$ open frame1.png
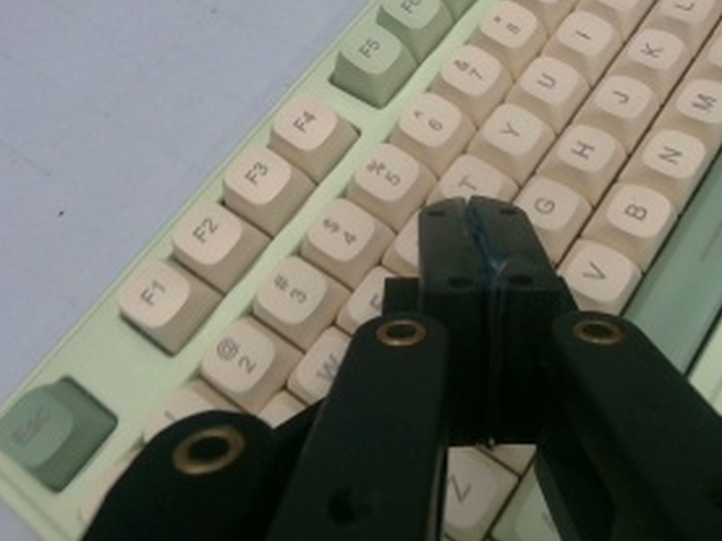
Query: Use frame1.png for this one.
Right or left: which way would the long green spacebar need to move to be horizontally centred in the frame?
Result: left
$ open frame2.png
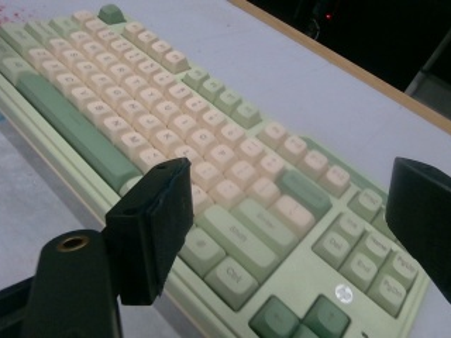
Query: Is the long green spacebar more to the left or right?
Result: left
